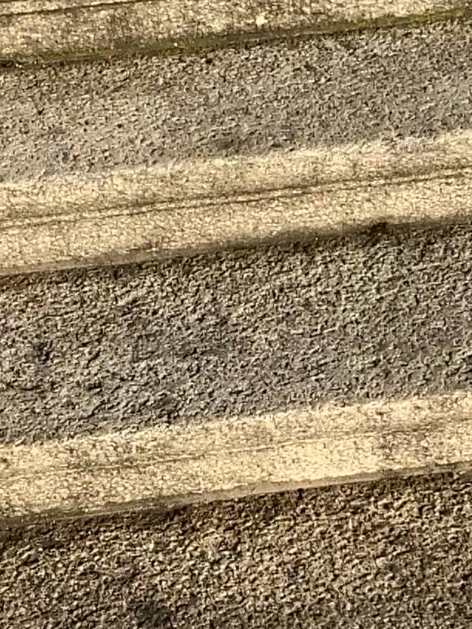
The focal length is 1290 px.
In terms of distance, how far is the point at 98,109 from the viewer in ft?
5.27

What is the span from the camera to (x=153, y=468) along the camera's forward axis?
52.5 inches

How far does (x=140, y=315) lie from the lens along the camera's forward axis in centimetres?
147

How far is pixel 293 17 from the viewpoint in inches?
68.1

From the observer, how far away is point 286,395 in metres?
1.32

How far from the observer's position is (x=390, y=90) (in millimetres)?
1633

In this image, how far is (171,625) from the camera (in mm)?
1244

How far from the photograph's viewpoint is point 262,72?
1683 millimetres

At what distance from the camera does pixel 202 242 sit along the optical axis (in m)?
1.54
